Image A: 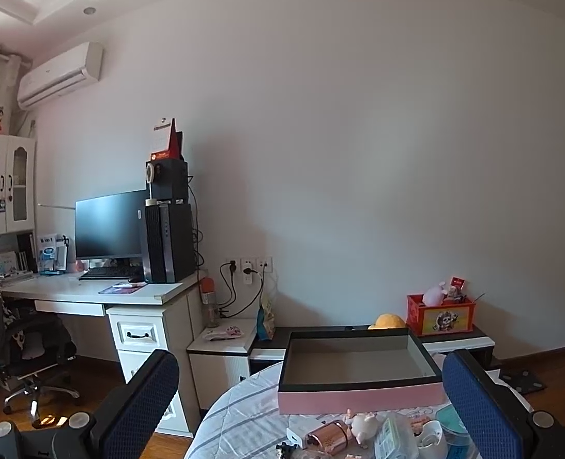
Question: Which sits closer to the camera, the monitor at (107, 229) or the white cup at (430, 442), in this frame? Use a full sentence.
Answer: Between the monitor at (107, 229) and the white cup at (430, 442), the lens is nearest to the white cup.

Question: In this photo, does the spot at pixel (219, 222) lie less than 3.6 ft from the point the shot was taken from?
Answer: No.

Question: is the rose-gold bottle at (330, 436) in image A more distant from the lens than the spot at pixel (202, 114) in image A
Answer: No.

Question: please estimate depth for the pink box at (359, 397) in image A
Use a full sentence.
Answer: The camera sees the pink box at (359, 397) in image A at a depth of 1.5 ft.

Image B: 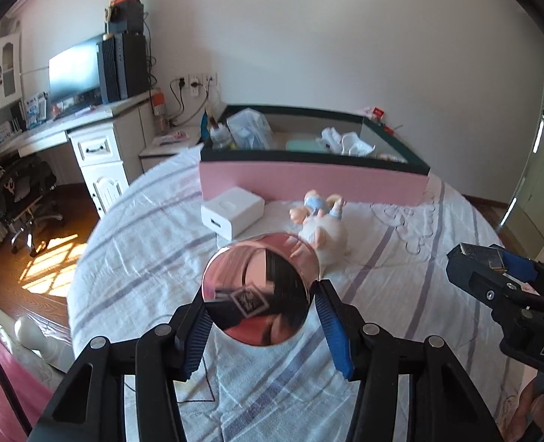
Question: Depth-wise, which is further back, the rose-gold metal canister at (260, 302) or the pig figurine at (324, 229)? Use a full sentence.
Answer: Comparing the pig figurine at (324, 229) and the rose-gold metal canister at (260, 302), the more distant object is the pig figurine.

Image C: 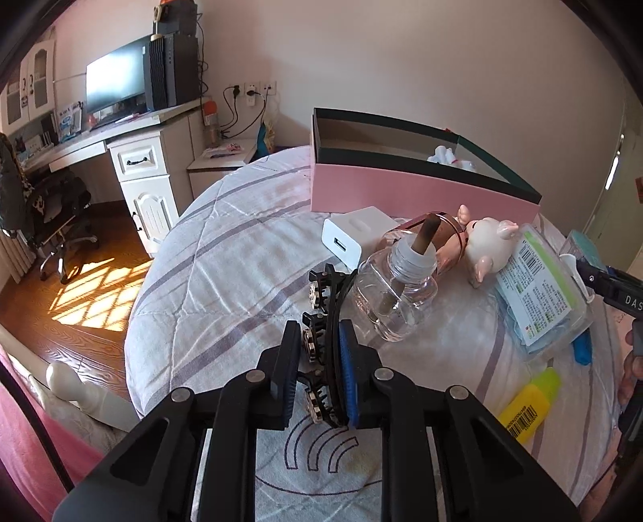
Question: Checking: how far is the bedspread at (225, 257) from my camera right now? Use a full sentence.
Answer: Seen from the camera, the bedspread at (225, 257) lies at a depth of 0.5 ft.

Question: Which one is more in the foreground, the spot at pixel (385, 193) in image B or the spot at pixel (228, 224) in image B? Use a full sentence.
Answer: Comparing the spot at pixel (385, 193) in image B and the spot at pixel (228, 224) in image B, the smaller distance from the camera belongs to the spot at pixel (228, 224) in image B.

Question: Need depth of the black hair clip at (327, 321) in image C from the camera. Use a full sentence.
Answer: The black hair clip at (327, 321) in image C has a depth from the camera of 0.4 ft.

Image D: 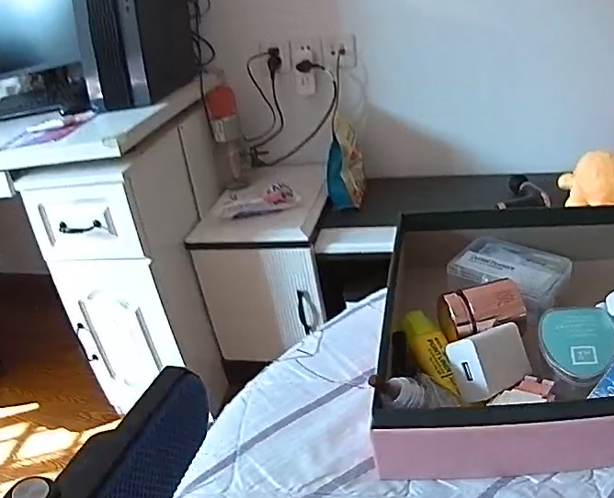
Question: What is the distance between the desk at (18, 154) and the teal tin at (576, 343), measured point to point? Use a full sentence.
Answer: Taking depth into account, the desk at (18, 154) and the teal tin at (576, 343) are 3.7 ft apart.

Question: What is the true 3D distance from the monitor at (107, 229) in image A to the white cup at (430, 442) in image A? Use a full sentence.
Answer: The straight-line distance between the monitor at (107, 229) in image A and the white cup at (430, 442) in image A is 5.9 ft.

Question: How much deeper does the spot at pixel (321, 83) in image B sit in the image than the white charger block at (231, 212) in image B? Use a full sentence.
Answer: From the viewpoint, the spot at pixel (321, 83) in image B is farther than the white charger block at (231, 212) in image B by approximately 3.3 ft.

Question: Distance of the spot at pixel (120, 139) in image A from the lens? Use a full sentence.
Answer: The spot at pixel (120, 139) in image A is at a depth of 5.9 ft.

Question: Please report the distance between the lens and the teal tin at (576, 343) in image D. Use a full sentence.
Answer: The depth of the teal tin at (576, 343) in image D is 1.1 ft.

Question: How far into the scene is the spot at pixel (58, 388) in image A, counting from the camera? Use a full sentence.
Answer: Looking through the camera, the spot at pixel (58, 388) in image A is about 4.7 ft away.

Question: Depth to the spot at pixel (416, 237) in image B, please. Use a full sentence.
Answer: The z-distance from the camera to the spot at pixel (416, 237) in image B is 0.7 ft.

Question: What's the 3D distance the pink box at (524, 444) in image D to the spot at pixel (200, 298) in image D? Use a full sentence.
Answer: The pink box at (524, 444) in image D and the spot at pixel (200, 298) in image D are 3.7 ft apart.

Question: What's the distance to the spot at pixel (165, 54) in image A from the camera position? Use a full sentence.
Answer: The distance from the camera to the spot at pixel (165, 54) in image A comes out to 5.7 ft.

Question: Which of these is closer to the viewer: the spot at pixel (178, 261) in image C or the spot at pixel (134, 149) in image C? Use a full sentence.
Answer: The nearer to the camera, of the spot at pixel (178, 261) in image C and the spot at pixel (134, 149) in image C, is the spot at pixel (178, 261) in image C.

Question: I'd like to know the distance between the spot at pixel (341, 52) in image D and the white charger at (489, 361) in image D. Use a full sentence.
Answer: The distance separating the spot at pixel (341, 52) in image D and the white charger at (489, 361) in image D is roughly 3.9 ft.

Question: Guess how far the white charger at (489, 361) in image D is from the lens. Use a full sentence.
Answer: The white charger at (489, 361) in image D has a depth from the camera of 1.1 ft.

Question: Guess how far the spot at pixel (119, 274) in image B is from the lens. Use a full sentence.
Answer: By my estimate, the spot at pixel (119, 274) in image B is 0.5 ft from the camera.

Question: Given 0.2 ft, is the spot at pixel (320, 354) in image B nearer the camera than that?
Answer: No.

